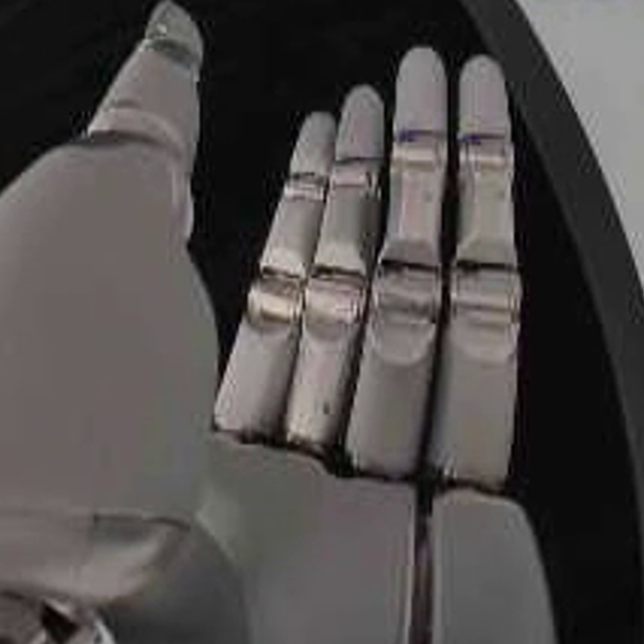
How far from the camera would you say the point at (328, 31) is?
~75.1 cm.
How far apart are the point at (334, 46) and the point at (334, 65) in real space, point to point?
~3.6 cm.
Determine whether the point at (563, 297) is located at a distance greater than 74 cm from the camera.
Nope.
